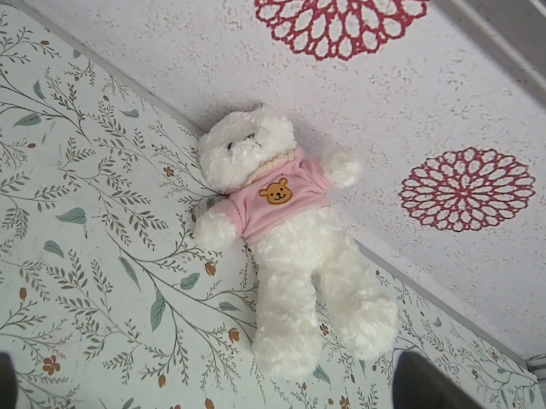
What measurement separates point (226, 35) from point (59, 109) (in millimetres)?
225

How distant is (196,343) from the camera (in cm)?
43.0

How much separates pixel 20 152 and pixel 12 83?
87 millimetres

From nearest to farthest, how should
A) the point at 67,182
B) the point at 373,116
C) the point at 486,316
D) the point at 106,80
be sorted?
the point at 67,182 < the point at 106,80 < the point at 373,116 < the point at 486,316

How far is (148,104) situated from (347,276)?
32.9 centimetres

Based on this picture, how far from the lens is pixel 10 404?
7.6cm

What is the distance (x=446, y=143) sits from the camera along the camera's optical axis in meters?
0.574

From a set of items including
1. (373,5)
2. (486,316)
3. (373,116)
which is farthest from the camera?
(486,316)

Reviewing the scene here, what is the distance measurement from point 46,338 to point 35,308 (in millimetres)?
26

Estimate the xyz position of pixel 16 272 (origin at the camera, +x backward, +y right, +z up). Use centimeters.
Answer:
(-33.8, -23.4, -5.8)

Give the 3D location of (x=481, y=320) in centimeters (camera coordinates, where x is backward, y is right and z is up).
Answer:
(-85.2, 38.1, -19.6)

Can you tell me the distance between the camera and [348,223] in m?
0.707

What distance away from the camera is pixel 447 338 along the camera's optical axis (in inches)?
28.49

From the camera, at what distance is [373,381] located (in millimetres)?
574

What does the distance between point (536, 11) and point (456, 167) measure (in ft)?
0.700

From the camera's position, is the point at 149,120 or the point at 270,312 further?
the point at 149,120

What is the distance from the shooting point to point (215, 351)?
0.442 m

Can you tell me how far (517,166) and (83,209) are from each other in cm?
55.9

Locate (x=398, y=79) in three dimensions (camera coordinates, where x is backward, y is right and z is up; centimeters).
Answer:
(-51.1, 15.3, 15.0)

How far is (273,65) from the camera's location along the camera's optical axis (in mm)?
513

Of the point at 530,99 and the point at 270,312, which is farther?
the point at 530,99

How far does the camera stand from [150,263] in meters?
0.431
